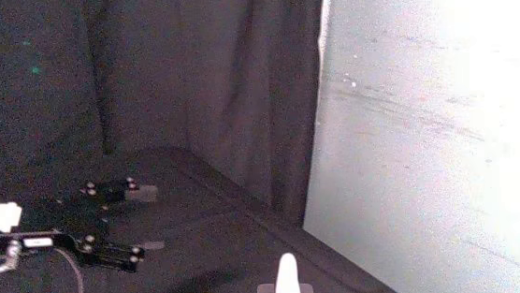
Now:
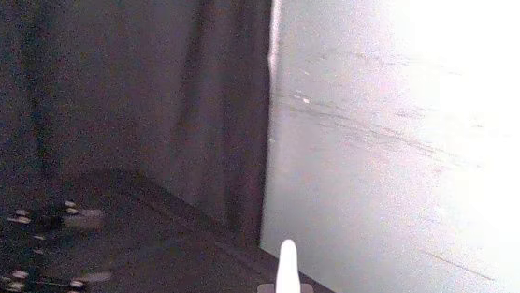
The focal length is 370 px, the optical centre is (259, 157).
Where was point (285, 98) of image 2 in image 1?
[333, 81]
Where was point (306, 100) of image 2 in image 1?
[354, 84]
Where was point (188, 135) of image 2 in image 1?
[237, 116]
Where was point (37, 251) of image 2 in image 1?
[103, 219]
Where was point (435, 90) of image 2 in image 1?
[490, 76]
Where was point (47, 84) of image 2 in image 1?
[109, 67]
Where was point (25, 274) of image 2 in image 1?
[94, 239]
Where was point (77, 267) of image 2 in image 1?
[136, 235]
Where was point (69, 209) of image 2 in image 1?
[130, 184]
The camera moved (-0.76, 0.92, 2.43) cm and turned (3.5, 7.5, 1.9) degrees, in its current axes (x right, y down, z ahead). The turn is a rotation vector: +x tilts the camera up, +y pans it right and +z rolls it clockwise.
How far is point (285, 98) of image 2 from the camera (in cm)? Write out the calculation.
In image 1: (333, 81)
Lens distortion: small
Without the rotation = (333, 81) rotated by (-3.5, -7.5, -1.9) degrees = (281, 104)
Shift in y = 104 − 98 = 6 px, too small to triangulate
Depth by eye ≈ 87.1 cm
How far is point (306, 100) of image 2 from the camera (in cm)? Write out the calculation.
In image 1: (354, 84)
Lens distortion: small
Without the rotation = (354, 84) rotated by (-3.5, -7.5, -1.9) degrees = (301, 107)
Shift in y = 107 − 100 = 7 px, too small to triangulate
Depth by eye ≈ 83.0 cm
